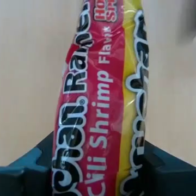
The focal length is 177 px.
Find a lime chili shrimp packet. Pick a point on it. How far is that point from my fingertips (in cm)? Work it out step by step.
Where the fingertips would meet: at (88, 130), depth ≈ 11.0 cm
Lime chili shrimp packet: at (100, 103), depth ≈ 6.3 cm
Forward = object depth - fingertip depth = 6.3 - 11.0 = -4.7 cm
Right of the fingertips ≈ 0.0 cm
Down from the fingertips ≈ -1.8 cm
Distance = sqrt(forward^2 + right^2 + down^2) = sqrt((-4.7)^2 + 0.0^2 + (-1.8)^2) = 5.0 cm
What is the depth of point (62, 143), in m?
0.06
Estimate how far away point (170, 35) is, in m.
0.19
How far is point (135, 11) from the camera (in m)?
0.07
